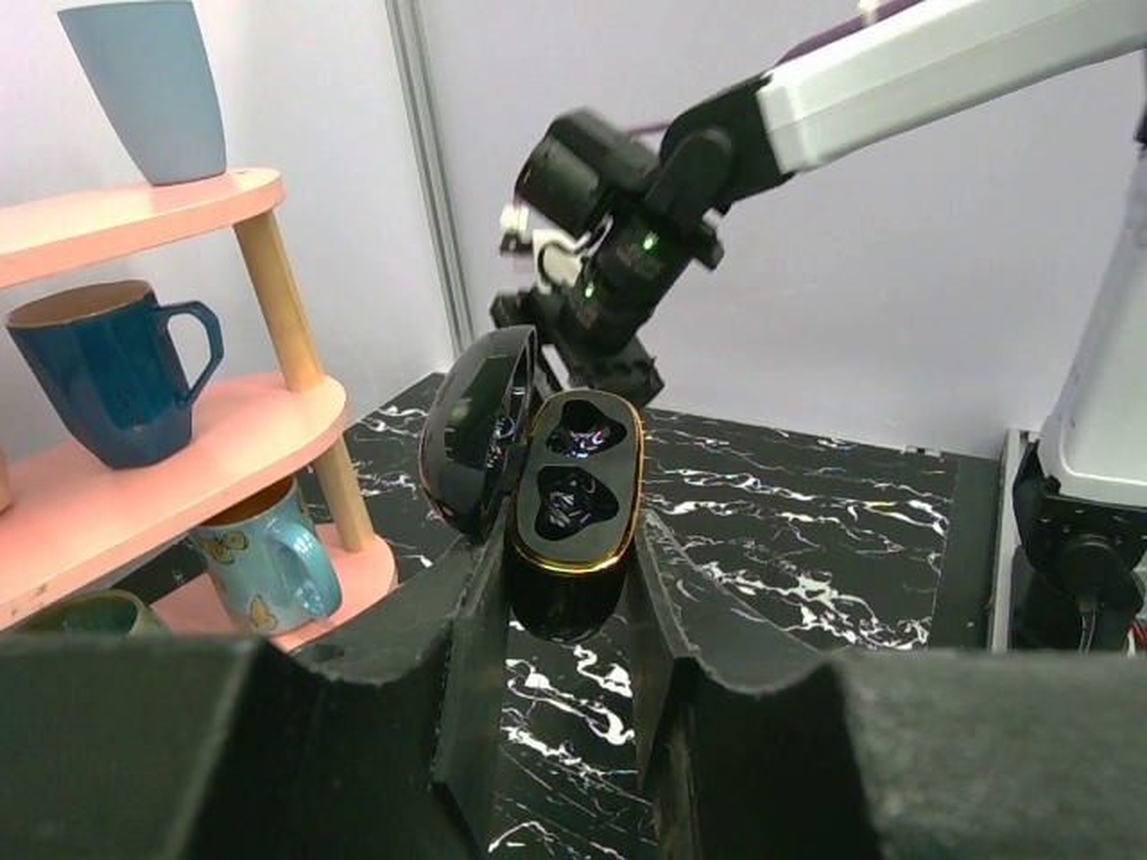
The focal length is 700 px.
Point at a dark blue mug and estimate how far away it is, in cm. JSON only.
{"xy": [97, 348], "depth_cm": 42.5}
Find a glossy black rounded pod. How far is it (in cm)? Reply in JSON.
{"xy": [576, 502], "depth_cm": 13.1}
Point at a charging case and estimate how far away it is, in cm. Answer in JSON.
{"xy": [563, 455], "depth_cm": 13.7}
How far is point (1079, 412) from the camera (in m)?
0.41
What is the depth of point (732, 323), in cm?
85.2
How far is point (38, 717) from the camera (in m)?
0.03
